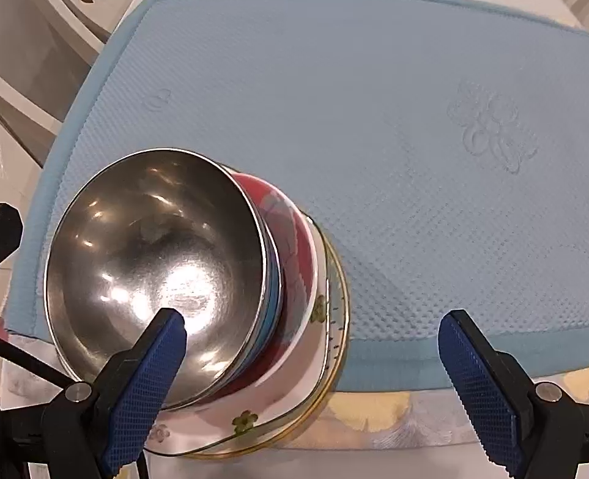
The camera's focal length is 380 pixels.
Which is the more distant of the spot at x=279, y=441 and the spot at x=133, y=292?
Between the spot at x=279, y=441 and the spot at x=133, y=292, the one lying at greater depth is the spot at x=279, y=441.
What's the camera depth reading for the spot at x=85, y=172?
The distance from the camera to the spot at x=85, y=172 comes out to 32.7 centimeters.
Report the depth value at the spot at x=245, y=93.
The distance between the lens and the spot at x=245, y=93 is 35.8 centimeters.
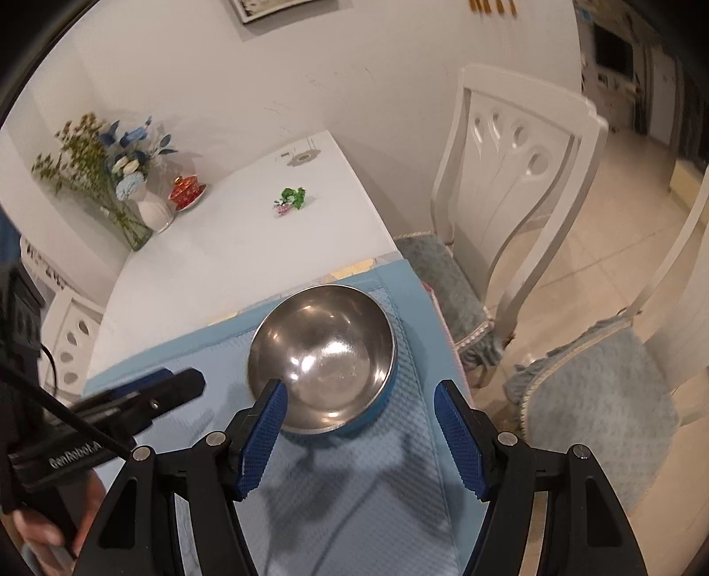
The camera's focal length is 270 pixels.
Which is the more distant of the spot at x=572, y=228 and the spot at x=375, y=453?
Between the spot at x=572, y=228 and the spot at x=375, y=453, the one lying at greater depth is the spot at x=572, y=228.
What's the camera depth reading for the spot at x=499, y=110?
The distance from the camera to the spot at x=499, y=110 comes out to 33.6 centimeters.
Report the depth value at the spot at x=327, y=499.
The distance between the lens and the spot at x=327, y=499 is 18.7 centimeters.
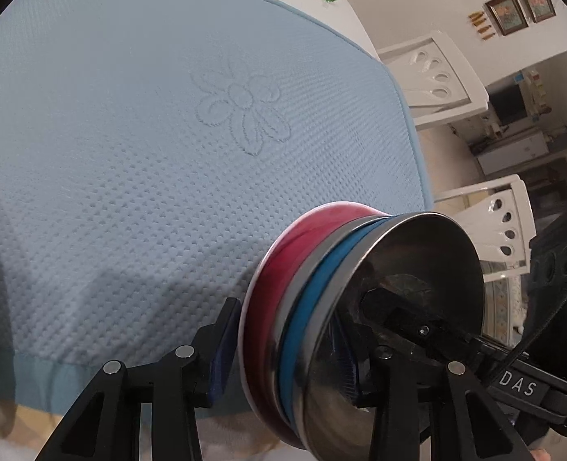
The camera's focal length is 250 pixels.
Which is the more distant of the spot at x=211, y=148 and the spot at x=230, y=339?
Between the spot at x=211, y=148 and the spot at x=230, y=339, the one lying at greater depth is the spot at x=211, y=148.
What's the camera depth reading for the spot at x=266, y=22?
The distance from the camera to the spot at x=266, y=22 comes out to 24.0 centimeters.
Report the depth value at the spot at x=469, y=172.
The distance between the lens and the spot at x=469, y=172 is 318.2 centimeters.
